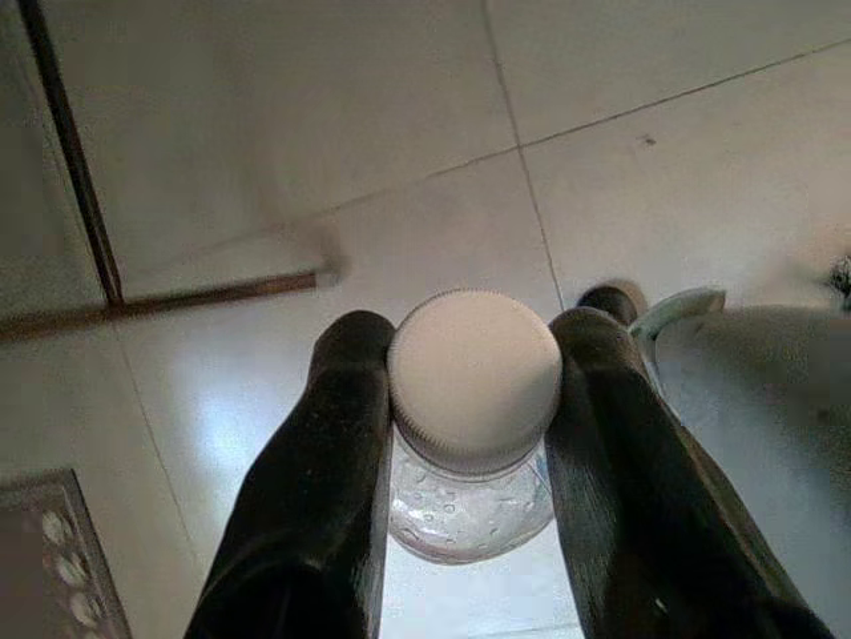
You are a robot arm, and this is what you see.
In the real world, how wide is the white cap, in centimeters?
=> approximately 2.6 cm
